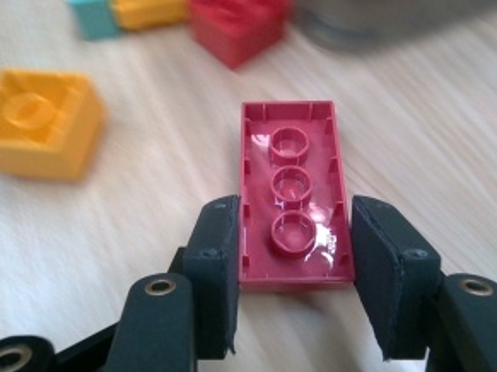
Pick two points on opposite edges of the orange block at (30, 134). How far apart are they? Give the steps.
Actual span ≈ 3.6 cm
Opposite edges: (27, 176), (36, 73)
Span in the image = √((36 - 27)² + (176 - 73)²) = 103 px
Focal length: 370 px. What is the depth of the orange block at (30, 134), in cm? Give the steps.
Distance = focal length · actual span / span in the image = 370 · 3.6 / 103 = 12.9 cm
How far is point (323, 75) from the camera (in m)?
0.154
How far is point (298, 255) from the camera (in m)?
0.094
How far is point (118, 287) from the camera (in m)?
0.113
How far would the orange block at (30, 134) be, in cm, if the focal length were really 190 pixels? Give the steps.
Distance = focal length · actual span / span in the image = 190 · 3.6 / 103 = 6.6 cm
